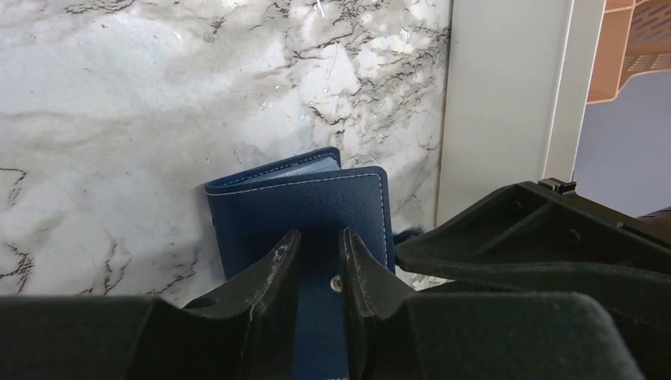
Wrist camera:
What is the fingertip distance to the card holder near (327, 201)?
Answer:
Roughly 1.6 cm.
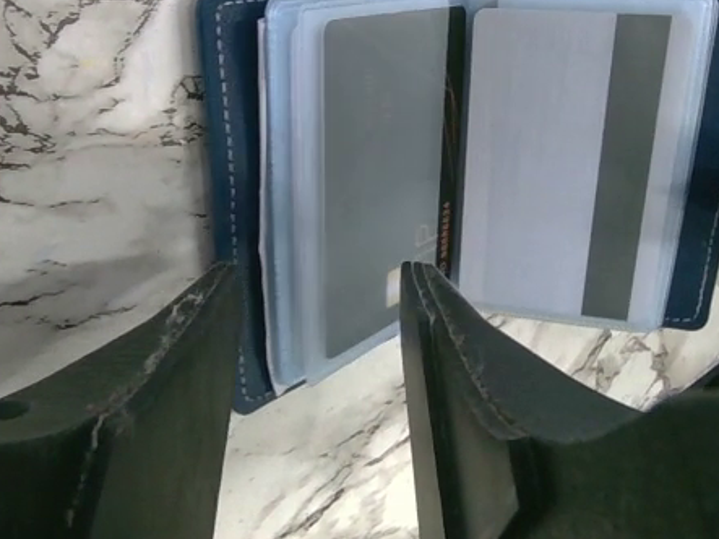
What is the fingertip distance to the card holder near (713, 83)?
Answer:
Roughly 11.0 cm.
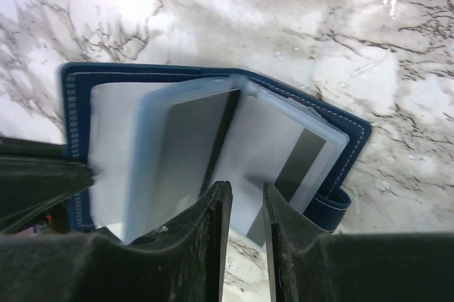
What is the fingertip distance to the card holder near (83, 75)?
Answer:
Roughly 9.0 cm.
